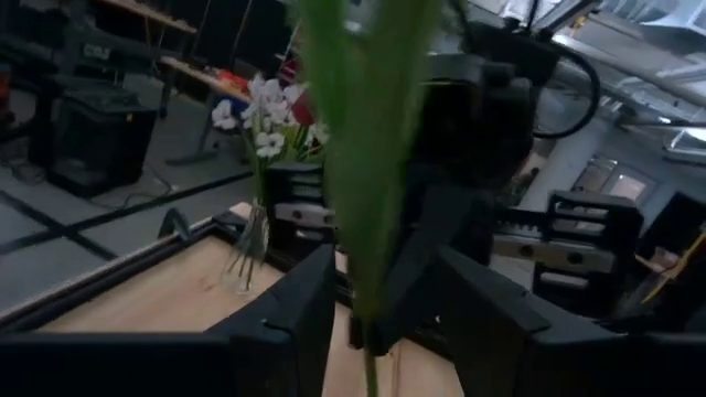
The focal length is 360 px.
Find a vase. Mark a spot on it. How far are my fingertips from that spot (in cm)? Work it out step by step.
Where the fingertips would meet: pixel (388, 264), depth ≈ 11.0 cm
Vase: pixel (246, 260), depth ≈ 54.9 cm
Ahead = object depth − fingertip depth = 54.9 − 11.0 = 43.9 cm
Right of the fingertips ≈ -17.8 cm
Down from the fingertips ≈ 7.2 cm
Straight-line distance = √(ahead² + right² + down²) = √(43.9² + (-17.8)² + 7.2²) = 47.9 cm
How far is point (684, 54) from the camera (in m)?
3.616
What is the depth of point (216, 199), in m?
2.732
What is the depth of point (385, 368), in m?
0.535
